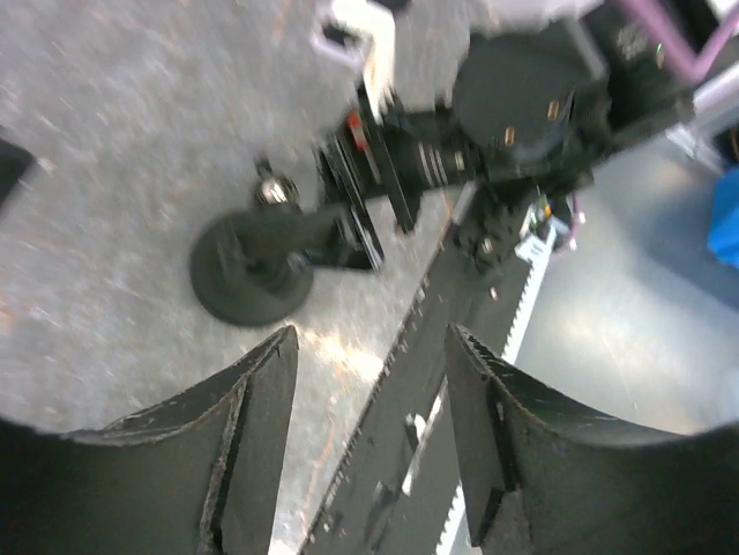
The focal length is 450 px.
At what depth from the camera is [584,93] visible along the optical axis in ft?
0.725

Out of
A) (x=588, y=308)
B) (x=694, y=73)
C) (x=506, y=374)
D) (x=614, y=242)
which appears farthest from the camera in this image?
(x=614, y=242)

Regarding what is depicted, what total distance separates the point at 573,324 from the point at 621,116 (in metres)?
0.319

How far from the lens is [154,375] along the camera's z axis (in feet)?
1.233

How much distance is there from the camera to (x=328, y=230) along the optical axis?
288 mm

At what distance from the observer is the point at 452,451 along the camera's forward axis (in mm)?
441

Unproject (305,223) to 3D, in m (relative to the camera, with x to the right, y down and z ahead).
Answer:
(-0.042, -0.032, 0.266)

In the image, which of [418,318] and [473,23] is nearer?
[418,318]

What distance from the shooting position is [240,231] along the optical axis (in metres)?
0.243

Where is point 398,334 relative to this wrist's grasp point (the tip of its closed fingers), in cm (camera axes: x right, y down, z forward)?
(2.4, 3.7, 30.7)

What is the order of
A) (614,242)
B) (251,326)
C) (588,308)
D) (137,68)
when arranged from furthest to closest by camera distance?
(614,242) → (588,308) → (137,68) → (251,326)

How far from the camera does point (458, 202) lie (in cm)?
51.9

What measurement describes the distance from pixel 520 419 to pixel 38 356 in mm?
403

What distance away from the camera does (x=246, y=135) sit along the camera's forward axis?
0.454 meters

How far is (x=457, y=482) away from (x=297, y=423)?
6.58 inches

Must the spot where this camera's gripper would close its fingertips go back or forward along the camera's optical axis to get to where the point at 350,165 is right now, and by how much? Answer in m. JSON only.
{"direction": "forward", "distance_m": 0.123}

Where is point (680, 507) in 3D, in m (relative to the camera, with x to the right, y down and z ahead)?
(0.025, 0.019, 0.037)

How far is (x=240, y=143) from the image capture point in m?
0.450

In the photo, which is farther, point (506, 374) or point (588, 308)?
point (588, 308)

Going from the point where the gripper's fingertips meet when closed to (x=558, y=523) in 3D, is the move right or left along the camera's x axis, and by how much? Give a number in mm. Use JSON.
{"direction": "right", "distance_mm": 26}

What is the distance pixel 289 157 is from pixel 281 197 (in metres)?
0.217

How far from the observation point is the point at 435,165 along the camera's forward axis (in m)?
0.298

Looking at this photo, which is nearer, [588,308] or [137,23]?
[137,23]

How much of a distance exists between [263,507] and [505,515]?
2.35 inches

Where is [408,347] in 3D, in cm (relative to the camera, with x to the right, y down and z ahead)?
(3.2, 6.9, 45.5)

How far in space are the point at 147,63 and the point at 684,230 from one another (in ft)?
2.312

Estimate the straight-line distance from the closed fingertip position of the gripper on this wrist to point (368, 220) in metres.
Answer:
0.161
